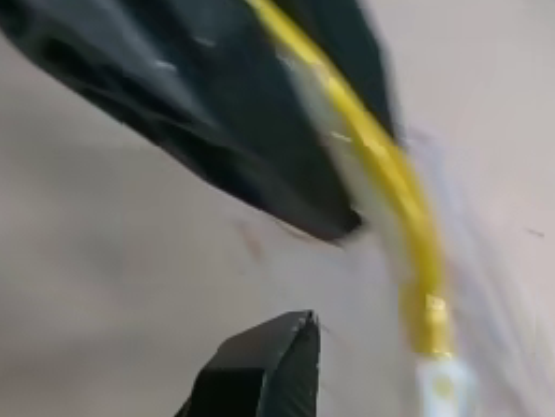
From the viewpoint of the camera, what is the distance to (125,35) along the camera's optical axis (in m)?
0.09

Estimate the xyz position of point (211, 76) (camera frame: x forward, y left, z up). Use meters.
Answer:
(0.092, 0.007, 0.014)

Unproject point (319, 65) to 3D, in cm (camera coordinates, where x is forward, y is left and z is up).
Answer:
(10.0, -0.5, 1.6)

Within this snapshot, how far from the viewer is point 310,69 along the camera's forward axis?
0.326 ft

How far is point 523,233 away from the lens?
0.33 meters

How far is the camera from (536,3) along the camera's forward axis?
457 mm

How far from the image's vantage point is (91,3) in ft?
0.28

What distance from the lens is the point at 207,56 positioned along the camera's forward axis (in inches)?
3.59

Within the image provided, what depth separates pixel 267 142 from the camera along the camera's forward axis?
97mm

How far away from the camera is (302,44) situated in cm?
10.0

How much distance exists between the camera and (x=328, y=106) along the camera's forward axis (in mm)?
100

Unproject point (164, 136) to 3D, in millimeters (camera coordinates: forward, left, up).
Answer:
(103, 13, 8)

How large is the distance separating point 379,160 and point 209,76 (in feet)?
0.07
